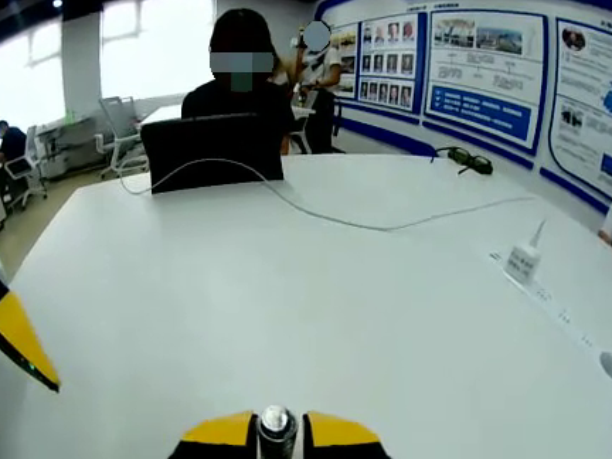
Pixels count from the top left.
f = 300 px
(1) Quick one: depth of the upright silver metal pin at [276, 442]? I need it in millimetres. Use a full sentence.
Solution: Looking through the camera, the upright silver metal pin at [276, 442] is about 86 mm away.
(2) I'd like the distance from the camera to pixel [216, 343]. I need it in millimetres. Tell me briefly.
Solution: The camera is separated from pixel [216, 343] by 189 mm.
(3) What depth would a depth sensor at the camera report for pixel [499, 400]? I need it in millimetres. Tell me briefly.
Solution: The depth of pixel [499, 400] is 151 mm.
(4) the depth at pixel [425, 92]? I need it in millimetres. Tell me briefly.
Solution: Pixel [425, 92] is at a depth of 2396 mm.
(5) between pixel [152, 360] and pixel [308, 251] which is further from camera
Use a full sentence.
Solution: Of pixel [152, 360] and pixel [308, 251], the one farther from the camera is pixel [308, 251].
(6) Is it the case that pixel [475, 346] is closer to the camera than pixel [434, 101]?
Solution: yes
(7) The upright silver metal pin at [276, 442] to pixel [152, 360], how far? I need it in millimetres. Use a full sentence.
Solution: The direct distance between the upright silver metal pin at [276, 442] and pixel [152, 360] works out to 125 mm.
